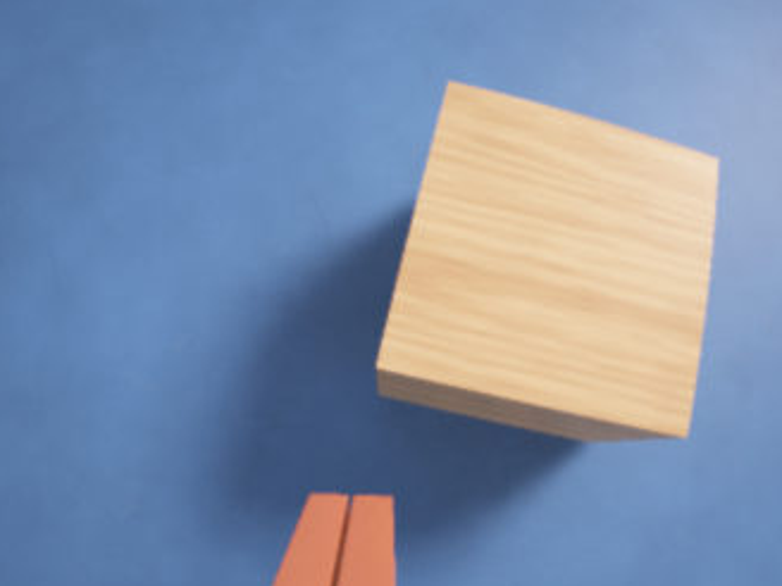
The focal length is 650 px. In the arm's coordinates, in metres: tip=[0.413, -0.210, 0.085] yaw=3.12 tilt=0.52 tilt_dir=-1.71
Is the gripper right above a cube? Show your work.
Cube: pixel (554, 275)
Going straight down, the gripper lands at: (361, 510)
Offset right in the picture ≈ 0.035 m
Offset up in the picture ≈ 0.047 m
Picture right, in the arm's axes = (cos(yaw), sin(yaw)) = (cos(3.12), sin(3.12)) = (-1.000, 0.022)
Picture up, in the arm's axes = (-sin(yaw), cos(yaw)) = (-0.022, -1.000)
Move = offset right × picture right + offset up × picture up = 0.035 × (-1.000, 0.022) + 0.047 × (-0.022, -1.000) = (-0.036, -0.046) m
New position = tip + move = (0.413, -0.210) + (-0.036, -0.046) = (0.377, -0.256) m
Distance to move = √((-0.036)² + (-0.046)²) = 0.058 m
Lined up (within 0.02 m)? 0.058 ≥ 0.02, so no
